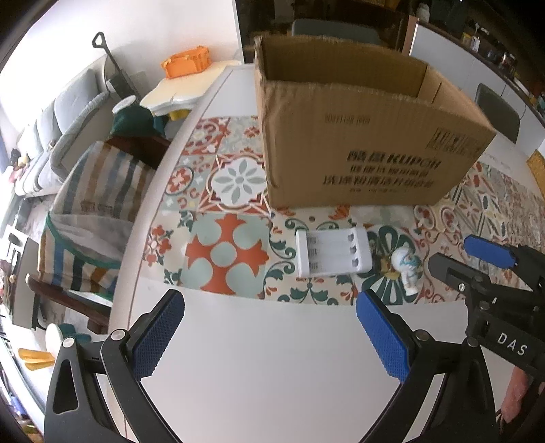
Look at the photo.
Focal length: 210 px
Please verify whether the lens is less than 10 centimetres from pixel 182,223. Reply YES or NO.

NO.

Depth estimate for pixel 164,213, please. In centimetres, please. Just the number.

24.8

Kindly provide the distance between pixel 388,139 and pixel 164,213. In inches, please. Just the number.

10.3

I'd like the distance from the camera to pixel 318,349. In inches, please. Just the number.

6.8

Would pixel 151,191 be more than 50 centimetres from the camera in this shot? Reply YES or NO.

NO.

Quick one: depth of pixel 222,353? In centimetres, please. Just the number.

17.6

